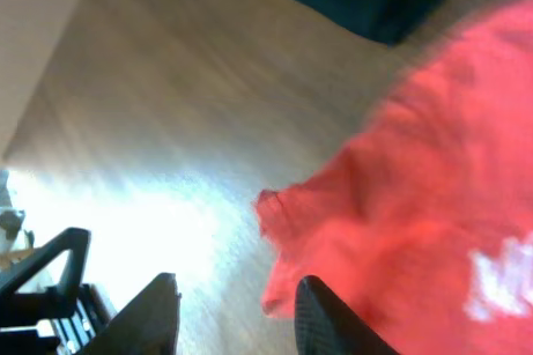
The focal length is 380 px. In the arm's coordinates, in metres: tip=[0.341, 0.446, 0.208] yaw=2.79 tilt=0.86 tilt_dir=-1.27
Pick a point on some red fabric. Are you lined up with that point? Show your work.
Red fabric: pixel (468, 178)
Going straight down, the gripper lands at: (407, 258)
Offset right in the picture ≈ 0.041 m
Offset up in the picture ≈ 0.052 m
Picture right, in the arm's axes = (cos(yaw), sin(yaw)) = (cos(2.79), sin(2.79)) = (-0.939, 0.344)
Picture up, in the arm's axes = (-sin(yaw), cos(yaw)) = (-0.344, -0.939)
Move = offset right * picture right + offset up * picture up = 0.041 * (-0.939, 0.344) + 0.052 * (-0.344, -0.939) = (-0.056, -0.035) m
New position = tip + move = (0.341, 0.446) + (-0.056, -0.035) = (0.285, 0.411) m
Distance to move = sqrt((-0.056)^2 + (-0.035)^2) = 0.066 m
Lined up (within 0.02 m)? 0.066 >= 0.02, so no
